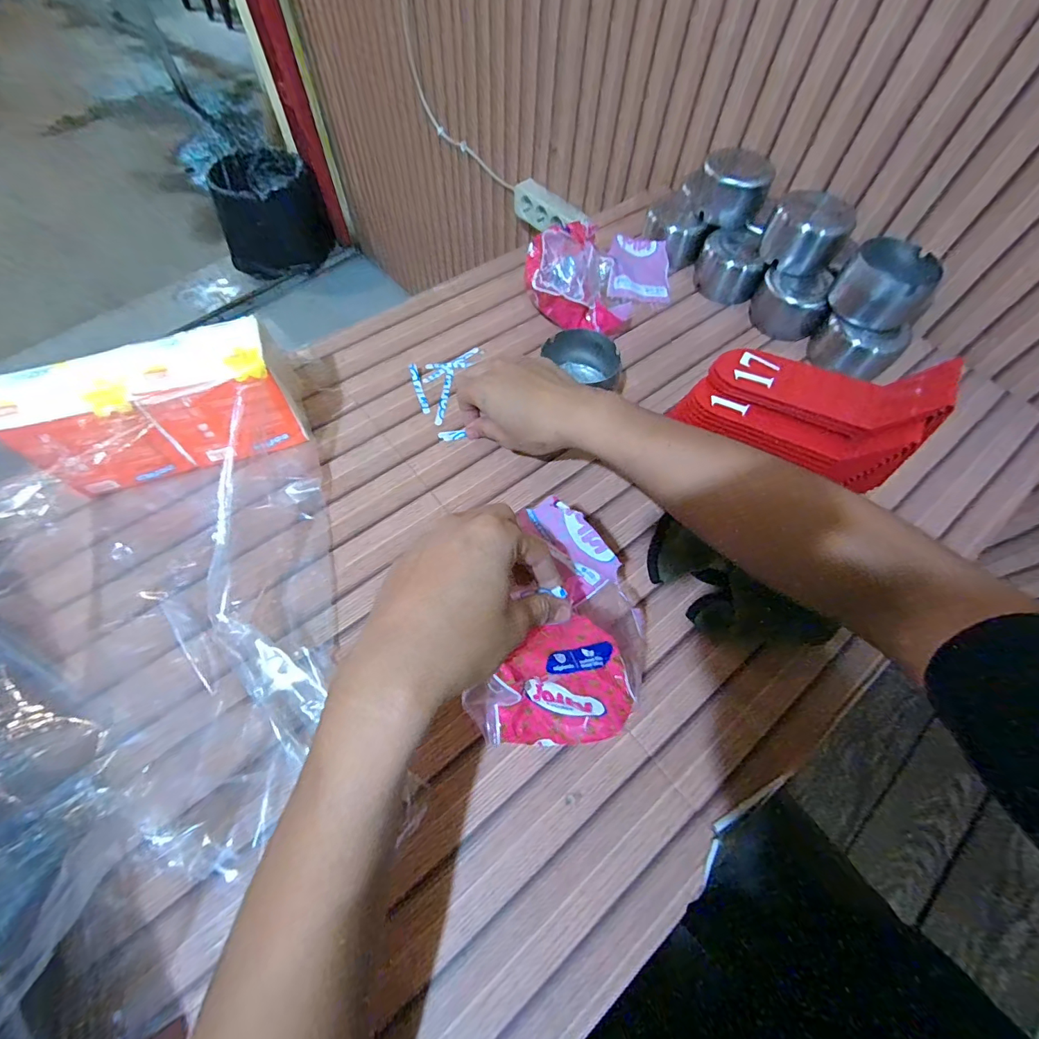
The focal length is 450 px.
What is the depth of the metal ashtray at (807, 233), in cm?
49.6
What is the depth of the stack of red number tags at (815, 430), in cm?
37.4
